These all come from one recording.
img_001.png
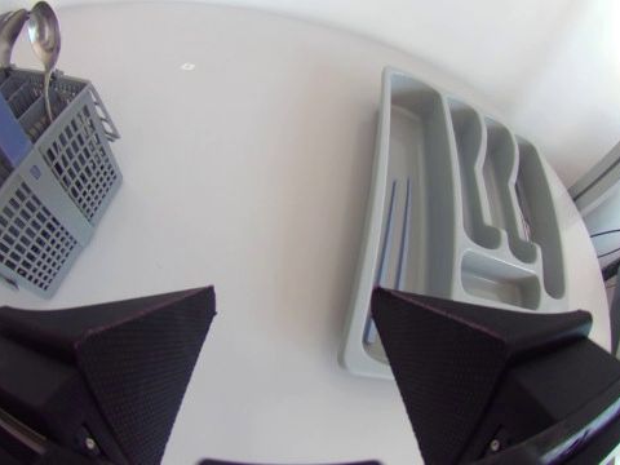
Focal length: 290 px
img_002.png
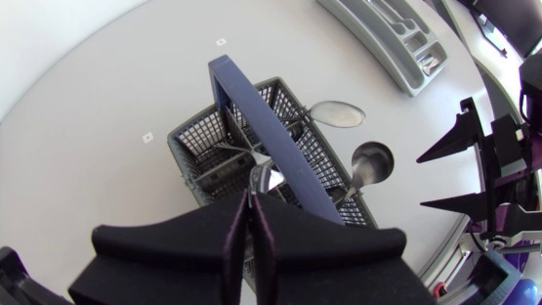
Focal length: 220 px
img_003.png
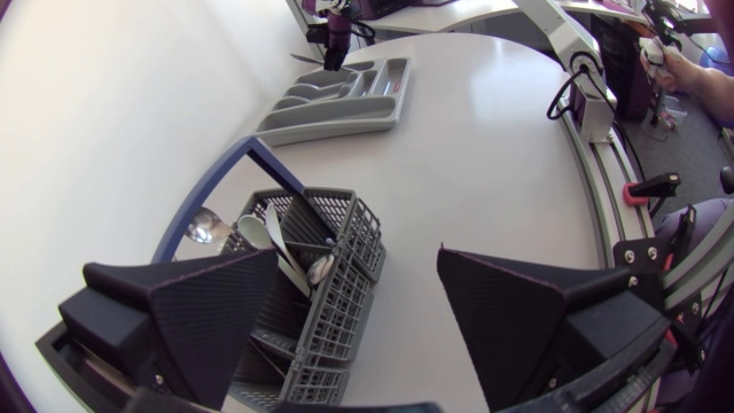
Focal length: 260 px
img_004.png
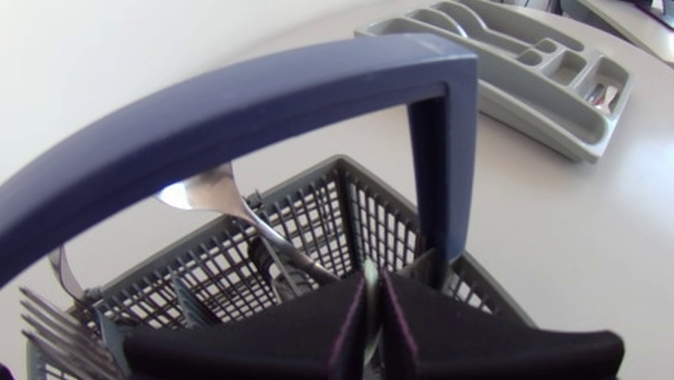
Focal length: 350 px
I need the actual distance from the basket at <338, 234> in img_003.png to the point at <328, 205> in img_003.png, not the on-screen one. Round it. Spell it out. three inches
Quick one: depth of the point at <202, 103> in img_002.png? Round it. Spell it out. fourteen inches
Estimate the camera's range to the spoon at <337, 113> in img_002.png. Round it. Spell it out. eight inches
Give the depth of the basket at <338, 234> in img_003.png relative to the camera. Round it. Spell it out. nine inches
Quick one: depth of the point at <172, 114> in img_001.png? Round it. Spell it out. twelve inches
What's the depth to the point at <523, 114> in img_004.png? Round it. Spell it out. thirteen inches
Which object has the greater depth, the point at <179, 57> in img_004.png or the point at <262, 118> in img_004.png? the point at <179, 57> in img_004.png
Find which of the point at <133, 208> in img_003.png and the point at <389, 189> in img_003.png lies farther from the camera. the point at <133, 208> in img_003.png
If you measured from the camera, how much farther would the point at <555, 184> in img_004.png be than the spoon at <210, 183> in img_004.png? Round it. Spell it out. six inches
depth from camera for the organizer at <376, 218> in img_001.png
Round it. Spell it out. nine inches
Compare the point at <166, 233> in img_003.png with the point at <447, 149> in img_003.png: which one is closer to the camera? the point at <166, 233> in img_003.png
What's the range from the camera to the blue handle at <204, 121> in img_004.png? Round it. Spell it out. two inches
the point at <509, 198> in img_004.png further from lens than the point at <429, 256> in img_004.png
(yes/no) yes
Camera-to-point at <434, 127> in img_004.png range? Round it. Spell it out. three inches
